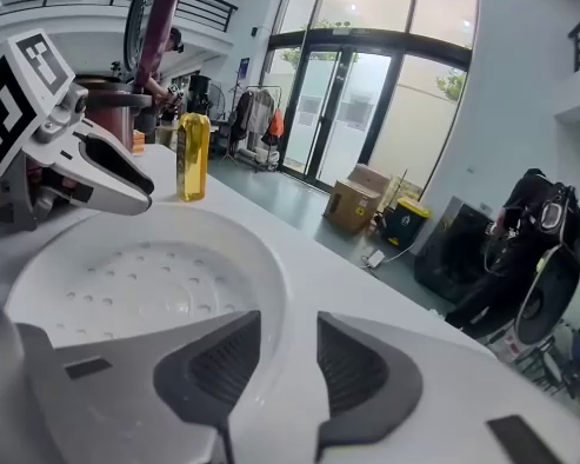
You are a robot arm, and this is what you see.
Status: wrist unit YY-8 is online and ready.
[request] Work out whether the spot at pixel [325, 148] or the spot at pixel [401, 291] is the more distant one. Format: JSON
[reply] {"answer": "spot at pixel [325, 148]"}
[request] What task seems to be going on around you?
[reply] Tabletop manipulation with robot grippers
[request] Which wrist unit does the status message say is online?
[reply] The wrist unit that is online is YY-8.
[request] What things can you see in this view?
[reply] Gripper jaws, white plate-like dish, yellow bottle, cardboard box, bin, clothes rack, glass doors
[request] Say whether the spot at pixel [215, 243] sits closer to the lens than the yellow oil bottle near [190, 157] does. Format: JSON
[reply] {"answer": true}
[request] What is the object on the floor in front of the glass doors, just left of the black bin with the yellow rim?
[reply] It is an open cardboard box.
